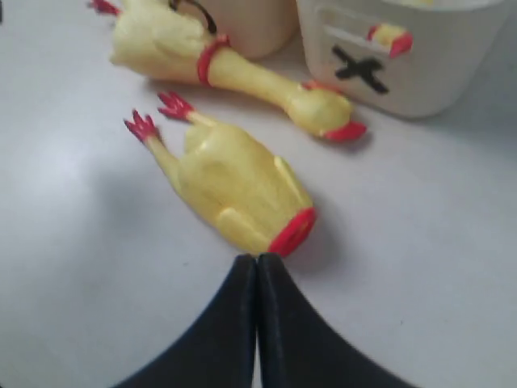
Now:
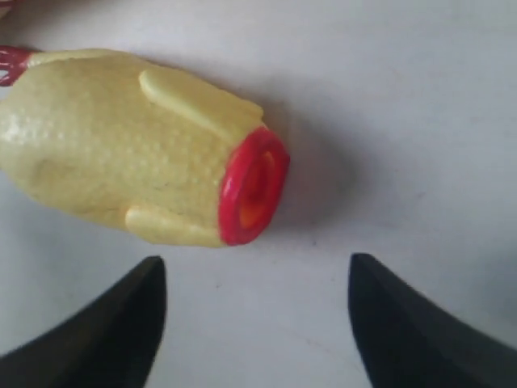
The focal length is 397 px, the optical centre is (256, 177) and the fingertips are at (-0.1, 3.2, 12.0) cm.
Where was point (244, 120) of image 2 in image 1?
[308, 201]
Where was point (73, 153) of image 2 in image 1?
[238, 169]
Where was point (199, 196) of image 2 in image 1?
[278, 219]
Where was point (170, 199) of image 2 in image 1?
[263, 212]
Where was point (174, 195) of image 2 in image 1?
[267, 212]
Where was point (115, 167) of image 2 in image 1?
[250, 184]
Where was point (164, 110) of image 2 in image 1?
[281, 176]
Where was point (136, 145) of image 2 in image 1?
[266, 182]
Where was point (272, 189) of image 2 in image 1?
[295, 242]
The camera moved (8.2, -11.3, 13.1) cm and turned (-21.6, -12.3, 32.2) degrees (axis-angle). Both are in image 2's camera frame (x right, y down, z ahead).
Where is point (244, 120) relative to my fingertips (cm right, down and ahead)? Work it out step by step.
Same point in image 1: (308, 201)
Lens distortion: small
With the camera's turn undone = (308, 201) rotated by (21.6, 12.3, -32.2) degrees = (362, -10)
Parallax in y = -10 - 120 = -130 px
Pixels from centre = -10 - 177 = -187 px
Depth = (focal length · move down - pixels from centre · move ahead) / parallax = (397 · (-11.3) - (-187) · 13.1) / (-130) = (-4486.1 - (-2449.7)) / (-130) = -2036.4 / (-130) = 15.7 cm
Right of the camera = (x - centre x) · depth / focal length = (244 - 256) · 15.7 / 397 = -0.5 cm
Down from the camera = (y - centre y) · depth / focal length = (120 - 177) · 15.7 / 397 = -2.3 cm
Offset = (right, down, depth) - fingertips = (-0.5, -2.3, 15.7) - (-0.1, 3.2, 12.0) = (-0.4, -5.5, 3.7) cm
If I closed now, would that point be between the fingertips? no
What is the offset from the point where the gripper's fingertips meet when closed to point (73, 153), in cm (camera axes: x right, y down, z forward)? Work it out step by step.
Same point in image 1: (238, 169)
Lens distortion: small
With the camera's turn undone = (238, 169) rotated by (21.6, 12.3, -32.2) degrees = (276, 5)
Parallax in x = 276 - 73 = 203 px
Pixels from centre = 276 - 256 = 20 px
Depth = (focal length · move right - pixels from centre · move ahead) / parallax = (397 · 8.2 - 20 · 13.1) / 203 = (3255.4 - 262) / 203 = 2993.4 / 203 = 14.7 cm
Right of the camera = (x - centre x) · depth / focal length = (73 - 256) · 14.7 / 397 = -6.8 cm
Down from the camera = (y - centre y) · depth / focal length = (153 - 177) · 14.7 / 397 = -0.9 cm
Offset = (right, down, depth) - fingertips = (-6.8, -0.9, 14.7) - (-0.1, 3.2, 12.0) = (-6.7, -4.1, 2.7) cm
If I closed now, would that point be between the fingertips? no
